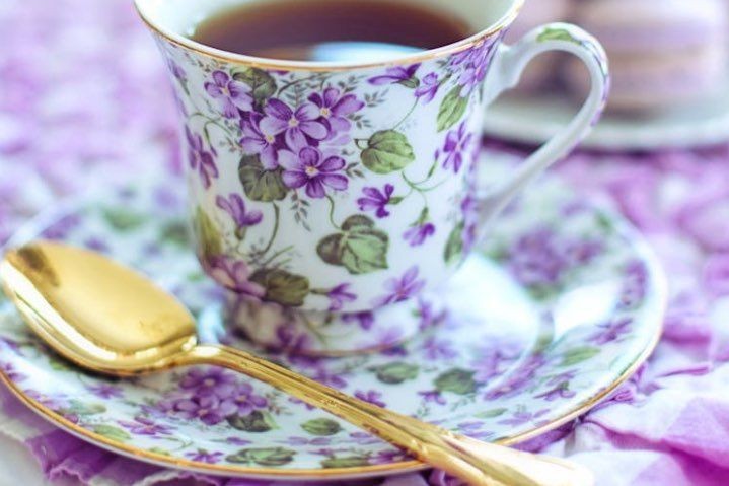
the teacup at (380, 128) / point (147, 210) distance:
9.4 centimetres.
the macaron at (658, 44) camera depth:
43.9 centimetres.
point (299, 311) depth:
33.7 centimetres.
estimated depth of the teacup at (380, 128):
31.3 centimetres.
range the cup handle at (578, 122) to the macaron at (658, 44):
11.1 centimetres.
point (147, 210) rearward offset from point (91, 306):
5.1 centimetres.
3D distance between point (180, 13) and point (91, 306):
6.5 centimetres.
